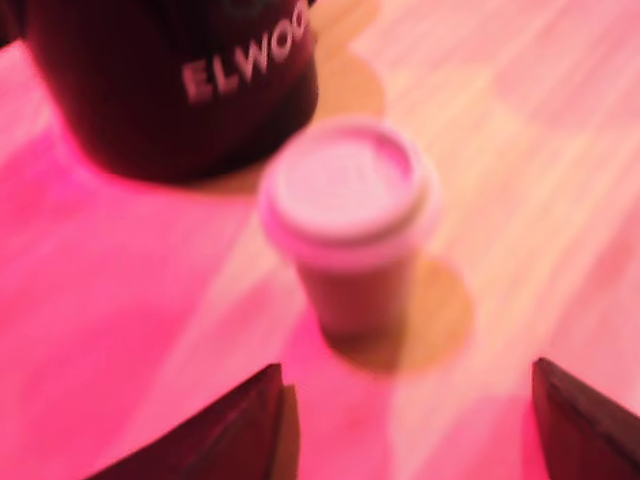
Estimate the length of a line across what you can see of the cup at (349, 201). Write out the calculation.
Real size ≈ 4.4 cm
Edge pixels: (308, 131), (408, 300)
Size in the image = √((408 - 308)² + (300 - 131)²) = 196 px
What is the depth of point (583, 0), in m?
0.237
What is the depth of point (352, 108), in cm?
20.1
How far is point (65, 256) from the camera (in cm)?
16.5
